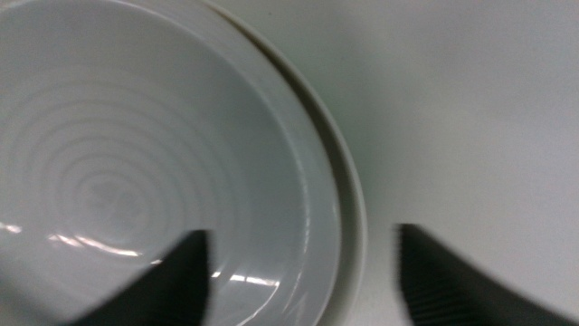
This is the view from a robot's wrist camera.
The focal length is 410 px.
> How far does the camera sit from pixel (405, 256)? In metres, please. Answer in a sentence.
The z-distance from the camera to pixel (405, 256) is 0.164 metres.
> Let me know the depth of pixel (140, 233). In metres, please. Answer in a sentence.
Pixel (140, 233) sits 0.183 metres from the camera.
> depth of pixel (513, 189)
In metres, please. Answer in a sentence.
From the viewpoint of this photo, pixel (513, 189) is 0.162 metres away.
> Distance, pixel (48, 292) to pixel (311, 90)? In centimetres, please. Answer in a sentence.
A straight line from pixel (48, 292) to pixel (311, 90) would be 15.6 centimetres long.
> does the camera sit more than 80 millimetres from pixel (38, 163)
Yes.
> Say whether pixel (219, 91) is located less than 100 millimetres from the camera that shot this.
No.
